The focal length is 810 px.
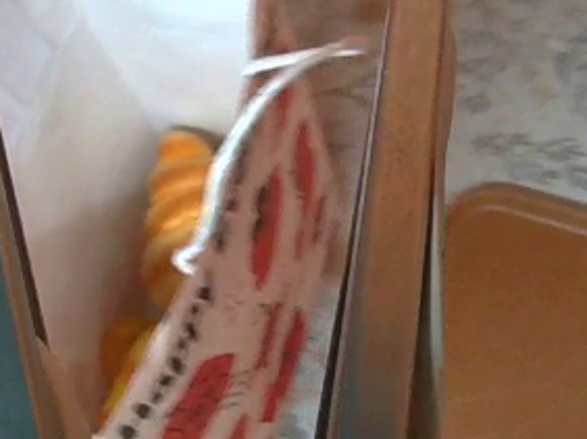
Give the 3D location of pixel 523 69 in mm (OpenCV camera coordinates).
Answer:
(153, -100, 578)

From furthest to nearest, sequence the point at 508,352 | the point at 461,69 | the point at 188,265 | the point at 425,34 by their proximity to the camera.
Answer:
the point at 461,69 → the point at 508,352 → the point at 188,265 → the point at 425,34

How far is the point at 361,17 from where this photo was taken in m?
0.63

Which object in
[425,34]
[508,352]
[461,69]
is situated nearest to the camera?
[425,34]

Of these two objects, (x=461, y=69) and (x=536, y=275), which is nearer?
(x=536, y=275)

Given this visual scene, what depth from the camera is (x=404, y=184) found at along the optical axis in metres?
0.09

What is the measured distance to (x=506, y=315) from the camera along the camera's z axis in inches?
19.77

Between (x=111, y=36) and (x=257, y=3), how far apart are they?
11.5cm

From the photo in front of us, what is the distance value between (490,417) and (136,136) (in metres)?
0.26

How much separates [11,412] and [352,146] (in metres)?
0.52

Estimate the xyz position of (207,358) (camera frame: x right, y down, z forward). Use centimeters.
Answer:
(-3.4, 5.5, 31.5)

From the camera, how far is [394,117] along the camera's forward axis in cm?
9.1

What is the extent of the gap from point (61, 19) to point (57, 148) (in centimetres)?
6.6

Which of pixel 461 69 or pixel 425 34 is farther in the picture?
pixel 461 69

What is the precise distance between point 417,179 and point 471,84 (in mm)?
514

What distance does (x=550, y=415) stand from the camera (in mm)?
472

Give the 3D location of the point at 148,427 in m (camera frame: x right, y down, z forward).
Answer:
(-0.052, 0.075, 0.284)

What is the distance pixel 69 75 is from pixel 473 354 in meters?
0.28

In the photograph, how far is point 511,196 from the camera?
53.6 centimetres

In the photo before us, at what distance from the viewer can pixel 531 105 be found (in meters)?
0.56

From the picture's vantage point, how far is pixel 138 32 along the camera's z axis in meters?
0.39

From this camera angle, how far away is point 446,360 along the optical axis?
496 millimetres
